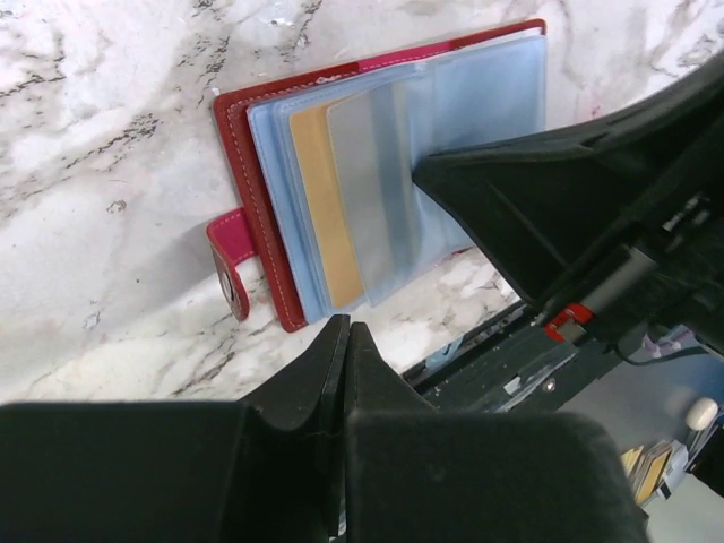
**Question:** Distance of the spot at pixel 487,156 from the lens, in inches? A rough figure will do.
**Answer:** 7 inches

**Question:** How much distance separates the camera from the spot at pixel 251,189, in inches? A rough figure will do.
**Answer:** 7 inches

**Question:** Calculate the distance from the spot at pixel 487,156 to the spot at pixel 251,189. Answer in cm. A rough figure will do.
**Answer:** 9 centimeters

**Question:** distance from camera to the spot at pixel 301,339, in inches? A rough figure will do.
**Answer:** 8 inches

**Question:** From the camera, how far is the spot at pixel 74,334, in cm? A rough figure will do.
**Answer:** 16 centimeters

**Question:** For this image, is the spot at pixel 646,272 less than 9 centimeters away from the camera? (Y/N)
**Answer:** N

